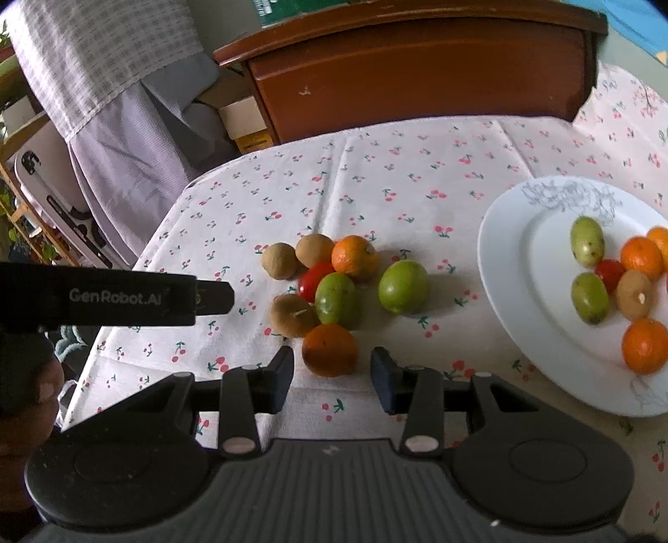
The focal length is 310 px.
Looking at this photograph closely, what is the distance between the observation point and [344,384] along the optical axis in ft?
0.551

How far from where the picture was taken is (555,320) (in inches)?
5.72

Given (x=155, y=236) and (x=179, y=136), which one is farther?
(x=179, y=136)

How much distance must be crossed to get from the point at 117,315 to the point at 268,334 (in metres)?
0.121

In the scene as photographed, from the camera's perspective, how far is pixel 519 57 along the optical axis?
245 mm

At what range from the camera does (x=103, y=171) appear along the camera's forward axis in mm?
491

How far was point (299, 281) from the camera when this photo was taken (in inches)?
8.34

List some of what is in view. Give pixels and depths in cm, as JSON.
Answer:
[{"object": "white plate", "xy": [501, 259], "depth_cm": 17.8}, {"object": "green fruit", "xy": [337, 300], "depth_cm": 18.2}, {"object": "cherry-print cloth", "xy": [375, 188], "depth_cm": 28.2}, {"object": "brown fruit", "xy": [292, 315], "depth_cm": 18.6}]

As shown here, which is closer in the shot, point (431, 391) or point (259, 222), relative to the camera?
point (431, 391)

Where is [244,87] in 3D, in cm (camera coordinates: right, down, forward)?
(-21.1, -47.3, 63.9)

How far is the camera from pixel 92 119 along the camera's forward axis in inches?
16.15

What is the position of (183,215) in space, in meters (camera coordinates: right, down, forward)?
(-0.188, -0.083, 0.363)

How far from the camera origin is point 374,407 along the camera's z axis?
0.506 ft

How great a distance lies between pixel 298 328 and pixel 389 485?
0.144 meters

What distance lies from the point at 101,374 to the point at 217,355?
13.8 centimetres

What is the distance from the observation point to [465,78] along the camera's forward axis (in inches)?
11.44

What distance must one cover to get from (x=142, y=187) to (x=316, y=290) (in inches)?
21.62

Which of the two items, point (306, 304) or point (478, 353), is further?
point (306, 304)
